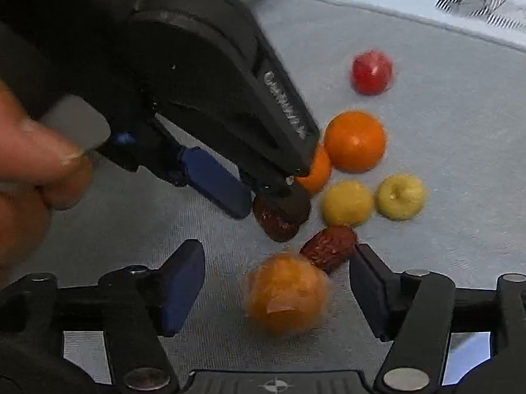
Scanning the picture left to right like English text, which would you reach first, the plastic-wrapped orange at column 286, row 291 or the red fruit at column 370, row 76? Return JSON.
=> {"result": "the plastic-wrapped orange"}
To crop the plastic-wrapped orange at column 286, row 291 out of this picture while leaving the red fruit at column 370, row 76 in, which edge, right or left, should the crop come from? Return JSON.
=> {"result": "left"}
In a depth map from this camera where larger values mean farther, would the plastic-wrapped orange at column 286, row 291 have a smaller value than the red fruit at column 370, row 76? Return JSON.
=> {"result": "yes"}
If the camera may only move in a straight line, which of the red fruit at column 370, row 76 or the plastic-wrapped orange at column 286, row 291 is the shorter trip to bump? Return JSON.
=> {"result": "the plastic-wrapped orange"}
